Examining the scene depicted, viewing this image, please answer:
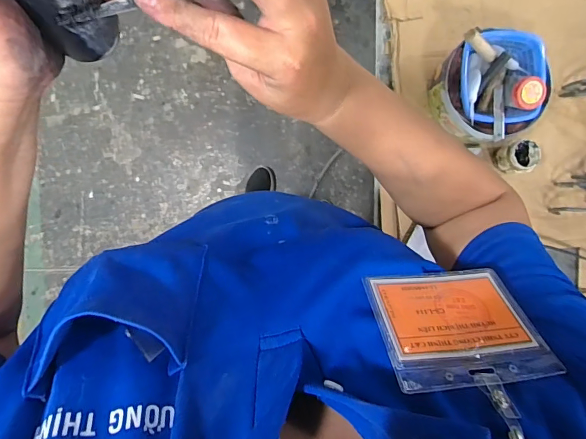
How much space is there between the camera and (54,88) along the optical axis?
1431 millimetres

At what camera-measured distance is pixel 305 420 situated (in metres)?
0.233

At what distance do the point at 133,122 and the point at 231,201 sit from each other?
3.824 feet

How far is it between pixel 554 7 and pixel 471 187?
628 mm

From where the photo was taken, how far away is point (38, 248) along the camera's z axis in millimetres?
1511

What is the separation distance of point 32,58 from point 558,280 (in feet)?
1.200

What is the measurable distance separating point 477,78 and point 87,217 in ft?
4.406

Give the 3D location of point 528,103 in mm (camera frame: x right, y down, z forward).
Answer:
(395, -194, 659)

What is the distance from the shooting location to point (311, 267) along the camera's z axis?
11.46 inches

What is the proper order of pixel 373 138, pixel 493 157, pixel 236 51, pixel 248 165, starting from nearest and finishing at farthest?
pixel 236 51 → pixel 373 138 → pixel 493 157 → pixel 248 165

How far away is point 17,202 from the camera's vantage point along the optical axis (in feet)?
0.925

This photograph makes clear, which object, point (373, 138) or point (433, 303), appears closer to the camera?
point (433, 303)

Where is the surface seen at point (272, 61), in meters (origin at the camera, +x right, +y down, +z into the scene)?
(-0.011, -0.085, 0.219)

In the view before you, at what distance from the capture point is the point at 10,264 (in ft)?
0.998

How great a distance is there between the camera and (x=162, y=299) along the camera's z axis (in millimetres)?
256

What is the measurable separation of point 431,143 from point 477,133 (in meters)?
0.418

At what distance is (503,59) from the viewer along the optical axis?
2.197 ft

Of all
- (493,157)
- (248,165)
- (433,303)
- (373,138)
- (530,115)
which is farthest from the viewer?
(248,165)

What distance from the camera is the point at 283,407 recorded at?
0.684 feet

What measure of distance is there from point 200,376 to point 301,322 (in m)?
0.069

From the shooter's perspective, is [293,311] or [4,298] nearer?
[293,311]

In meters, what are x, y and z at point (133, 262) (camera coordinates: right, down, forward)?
(-0.105, 0.028, 0.276)

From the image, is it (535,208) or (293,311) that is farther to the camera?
(535,208)
